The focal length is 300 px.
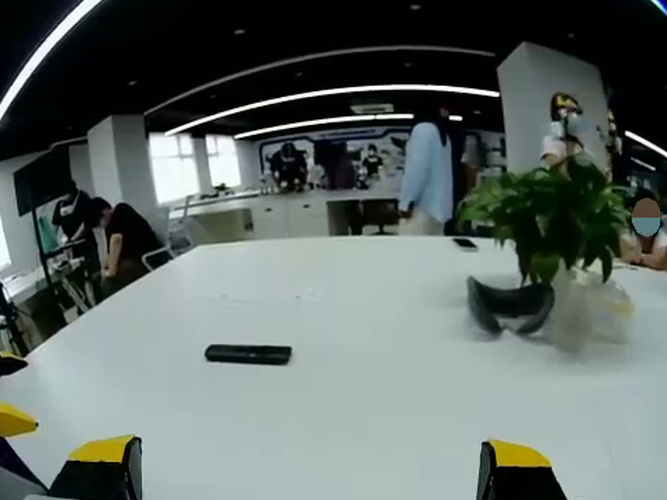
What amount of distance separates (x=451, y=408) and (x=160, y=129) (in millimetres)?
5108

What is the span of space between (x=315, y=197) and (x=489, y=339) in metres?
2.46

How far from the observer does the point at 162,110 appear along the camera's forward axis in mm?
3603

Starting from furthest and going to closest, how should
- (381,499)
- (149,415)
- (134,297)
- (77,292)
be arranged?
1. (77,292)
2. (134,297)
3. (149,415)
4. (381,499)

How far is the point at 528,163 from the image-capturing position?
2.44m

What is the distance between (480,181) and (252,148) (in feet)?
13.26

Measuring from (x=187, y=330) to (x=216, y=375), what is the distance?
19.0 cm

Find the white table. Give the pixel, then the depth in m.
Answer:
(347, 431), 0.294 m

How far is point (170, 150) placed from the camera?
4.13 m

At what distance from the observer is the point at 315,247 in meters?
1.05

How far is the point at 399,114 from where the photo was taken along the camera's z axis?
452.1 cm

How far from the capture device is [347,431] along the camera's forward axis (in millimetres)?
294

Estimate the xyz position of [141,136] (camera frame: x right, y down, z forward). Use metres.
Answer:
(-2.681, -1.773, 3.419)

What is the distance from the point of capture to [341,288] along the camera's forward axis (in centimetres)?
69.5

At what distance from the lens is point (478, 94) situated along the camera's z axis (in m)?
3.51

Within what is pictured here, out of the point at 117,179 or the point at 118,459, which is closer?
the point at 118,459

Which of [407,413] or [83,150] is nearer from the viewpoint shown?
[407,413]

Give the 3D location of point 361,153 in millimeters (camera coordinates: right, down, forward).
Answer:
(406, -1360, 4017)
